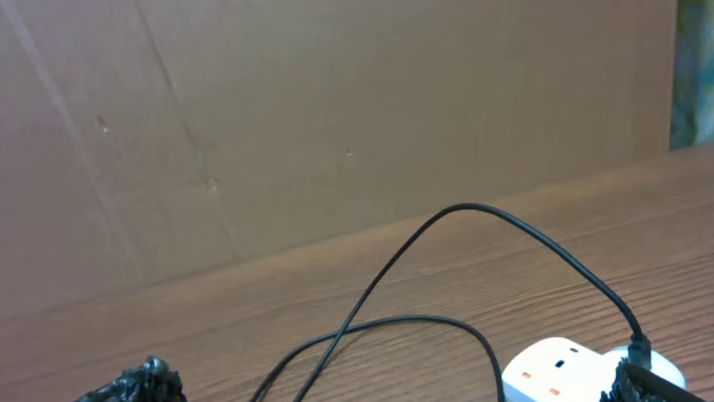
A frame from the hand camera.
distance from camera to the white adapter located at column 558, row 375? Approximately 291 mm.
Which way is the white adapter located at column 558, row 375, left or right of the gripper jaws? Right.
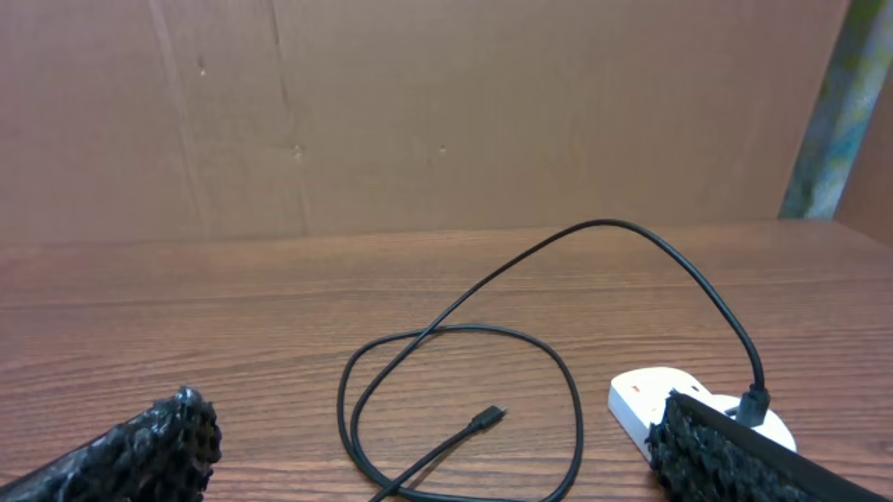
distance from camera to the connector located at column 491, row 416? Approximately 323 mm.
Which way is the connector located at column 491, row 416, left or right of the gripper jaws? Right.
